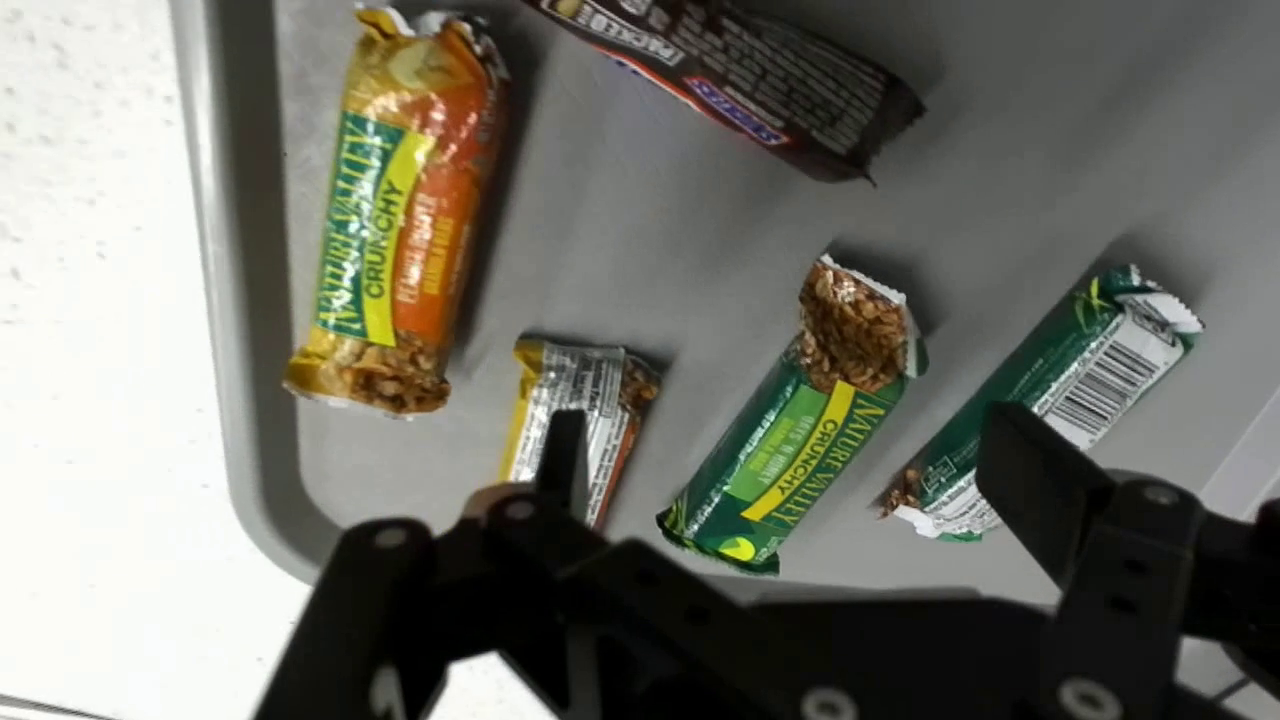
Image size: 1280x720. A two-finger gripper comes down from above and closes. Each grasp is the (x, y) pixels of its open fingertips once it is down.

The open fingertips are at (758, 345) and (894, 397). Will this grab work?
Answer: Yes

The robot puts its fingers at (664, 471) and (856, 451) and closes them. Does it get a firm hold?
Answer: Yes

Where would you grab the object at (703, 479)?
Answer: [[693, 387], [887, 448]]

